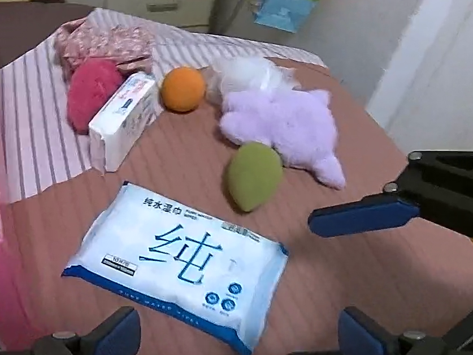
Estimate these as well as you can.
The floral cloth at (108, 39) lands on which side, left or right, if the image is flipped side-to-side?
Answer:
Right.
On a centred gripper, which side is a bumper pad against the floral cloth at (108, 39) least needed, left or right?
Answer:
Right.
